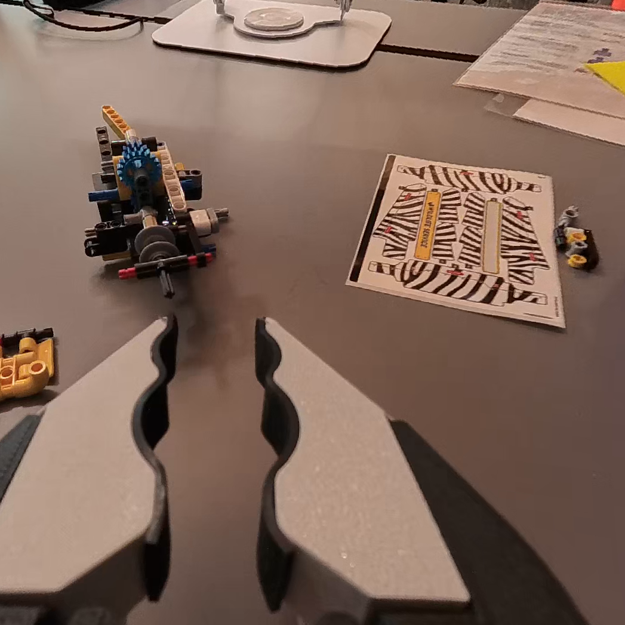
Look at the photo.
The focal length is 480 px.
Input: In terms of distance from the camera, does pixel (397, 425) exceed pixel (24, 288)?
Output: No
Input: Distance of pixel (522, 500) from the lens? Reply in plain English.
Output: Pixel (522, 500) sits 19.3 cm from the camera.
Input: What's the z-distance of pixel (435, 206) from the camera? Reply in plain English.
Output: Judging by eye, pixel (435, 206) is 33.3 cm from the camera.
Input: In this picture, how far from the camera is pixel (499, 344)? Reply in plain English.
Output: Pixel (499, 344) appears at a camera distance of 25.2 cm.
Input: Looking at this photo, what's the depth of pixel (443, 320)? Reply in plain English.
Output: Pixel (443, 320) has a depth from the camera of 26.0 cm.
Input: Find the distance between pixel (377, 384) and the camera. Reply in plain English.
Output: From the lens, pixel (377, 384) is about 22.4 cm away.
